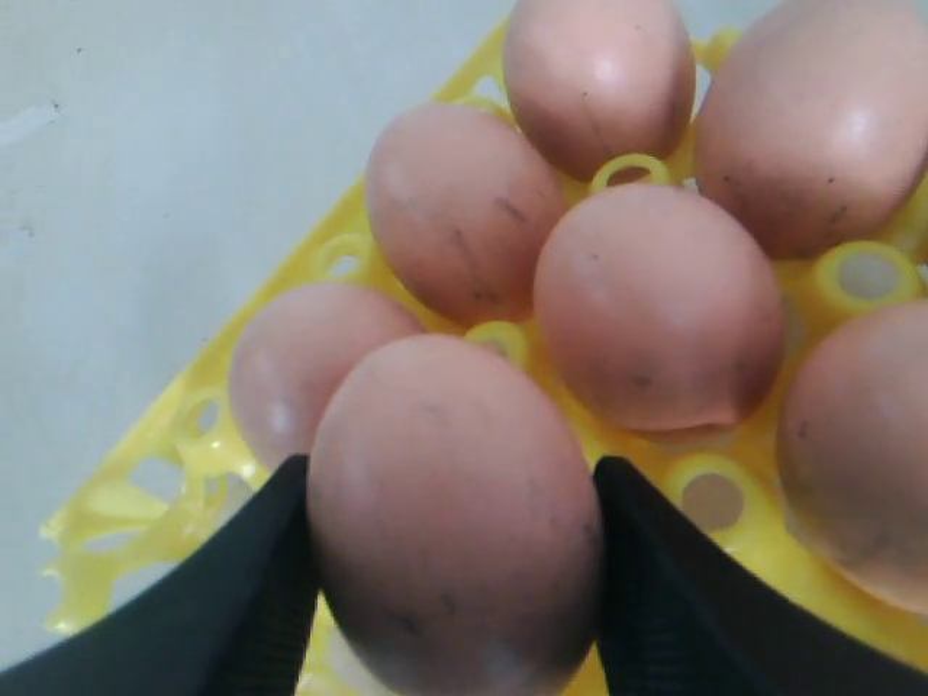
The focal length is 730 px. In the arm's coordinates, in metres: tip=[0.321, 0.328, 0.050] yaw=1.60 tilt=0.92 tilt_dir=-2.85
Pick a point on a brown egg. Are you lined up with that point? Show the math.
Brown egg: pixel (453, 508)
Where the gripper would land if it went straight down: (461, 524)
Offset right in the picture ≈ 0.009 m
Offset up in the picture ≈ -0.007 m (as if seen from straight overhead; perspective puts the point's pixel above the landing spot)
Picture right, in the arm's axes = (cos(yaw), sin(yaw)) = (cos(1.60), sin(1.60)) = (-0.029, 1.000)
Picture up, in the arm's axes = (-sin(yaw), cos(yaw)) = (-1.000, -0.029)
Move = offset right × picture right + offset up × picture up = 0.009 × (-0.029, 1.000) + (-0.007) × (-1.000, -0.029) = (0.007, 0.009) m
Target = tip + move = (0.321, 0.328) + (0.007, 0.009) = (0.328, 0.337) m
Length of the move = √(0.007² + 0.009²) = 0.011 m
Lined up (within 0.02 m)? 0.011 < 0.02, so yes
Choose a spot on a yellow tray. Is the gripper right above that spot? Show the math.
Yellow tray: pixel (161, 500)
Where the gripper would land if it went straight down: (461, 524)
Offset right in the picture ≈ -0.092 m
Offset up in the picture ≈ 0.023 m
Picture right, in the arm's axes = (cos(yaw), sin(yaw)) = (cos(1.60), sin(1.60)) = (-0.029, 1.000)
Picture up, in the arm's axes = (-sin(yaw), cos(yaw)) = (-1.000, -0.029)
Move = offset right × picture right + offset up × picture up = -0.092 × (-0.029, 1.000) + 0.023 × (-1.000, -0.029) = (-0.020, -0.093) m
Target = tip + move = (0.321, 0.328) + (-0.020, -0.093) = (0.301, 0.235) m
Length of the move = √((-0.020)² + (-0.093)²) = 0.095 m
Lined up (within 0.02 m)? 0.095 ≥ 0.02, so no
